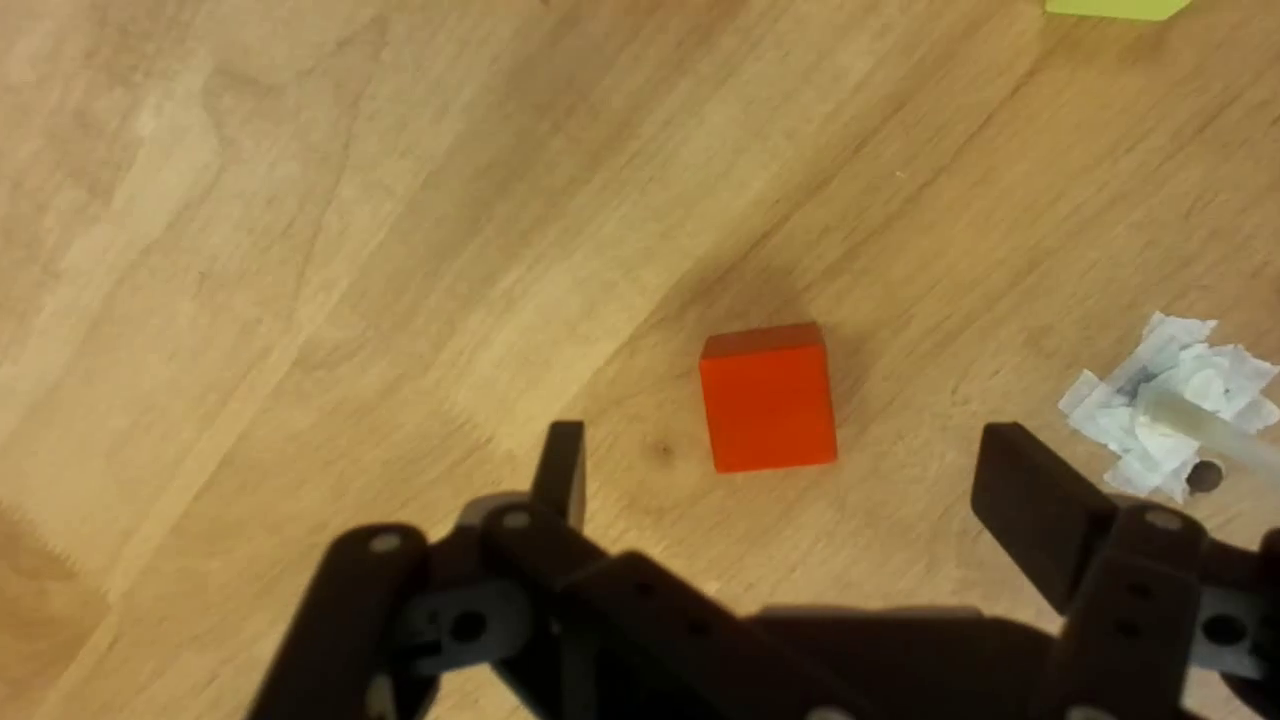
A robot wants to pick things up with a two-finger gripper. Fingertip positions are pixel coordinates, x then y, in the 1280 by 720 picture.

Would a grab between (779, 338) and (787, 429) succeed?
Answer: No

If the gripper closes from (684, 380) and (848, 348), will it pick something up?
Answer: Yes

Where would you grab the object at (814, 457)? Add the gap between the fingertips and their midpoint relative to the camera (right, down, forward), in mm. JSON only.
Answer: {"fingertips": [[674, 397], [866, 375]], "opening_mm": 54, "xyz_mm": [36, 6, 209]}

